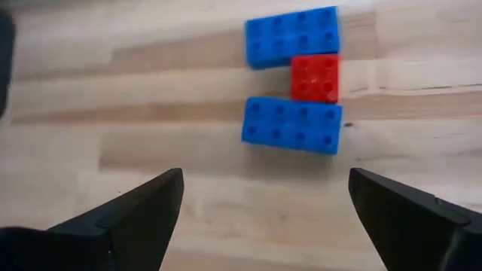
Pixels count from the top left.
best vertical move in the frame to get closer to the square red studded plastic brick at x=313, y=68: up
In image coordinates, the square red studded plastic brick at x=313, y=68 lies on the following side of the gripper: right.
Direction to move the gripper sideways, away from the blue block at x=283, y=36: left.
